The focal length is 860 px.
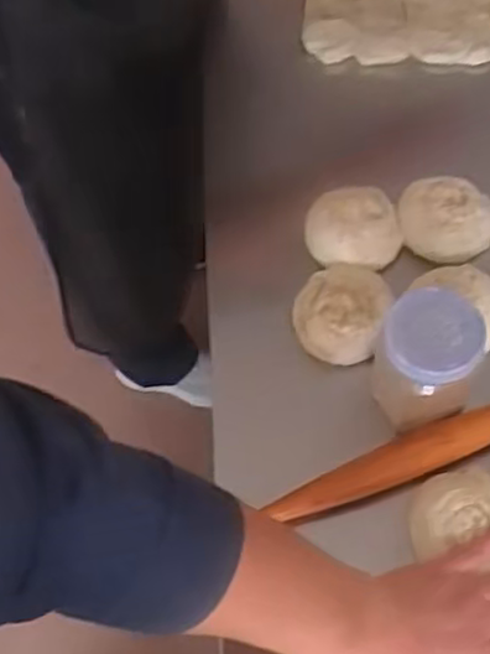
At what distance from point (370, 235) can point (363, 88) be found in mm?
236

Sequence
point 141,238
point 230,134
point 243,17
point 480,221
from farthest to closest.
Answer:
point 141,238
point 230,134
point 243,17
point 480,221

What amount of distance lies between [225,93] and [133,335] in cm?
43.3

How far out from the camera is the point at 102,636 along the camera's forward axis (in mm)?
1337

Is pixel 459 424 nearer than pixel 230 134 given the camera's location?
Yes

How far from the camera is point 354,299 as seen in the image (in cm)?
69.0

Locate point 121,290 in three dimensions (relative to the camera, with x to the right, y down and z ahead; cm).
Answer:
(-16.5, -4.8, 117.6)

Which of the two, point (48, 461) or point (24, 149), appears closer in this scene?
point (48, 461)

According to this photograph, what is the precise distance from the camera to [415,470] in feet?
2.058

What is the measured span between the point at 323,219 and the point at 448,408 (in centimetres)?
19.6

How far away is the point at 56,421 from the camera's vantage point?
372mm

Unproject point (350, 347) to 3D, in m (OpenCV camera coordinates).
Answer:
(0.084, 0.016, 0.683)

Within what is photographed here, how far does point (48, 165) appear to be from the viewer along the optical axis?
3.220 ft

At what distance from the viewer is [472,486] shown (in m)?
0.607

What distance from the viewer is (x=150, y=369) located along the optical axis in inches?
51.66

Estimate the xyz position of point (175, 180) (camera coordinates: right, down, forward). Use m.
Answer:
(-0.080, -0.169, 1.020)

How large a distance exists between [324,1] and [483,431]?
47.8 centimetres

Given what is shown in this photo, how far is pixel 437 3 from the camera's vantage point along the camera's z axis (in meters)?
0.886

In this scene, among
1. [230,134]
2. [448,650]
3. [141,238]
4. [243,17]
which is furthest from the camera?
[141,238]

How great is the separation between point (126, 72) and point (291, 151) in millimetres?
191

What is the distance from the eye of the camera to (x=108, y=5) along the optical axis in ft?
2.629
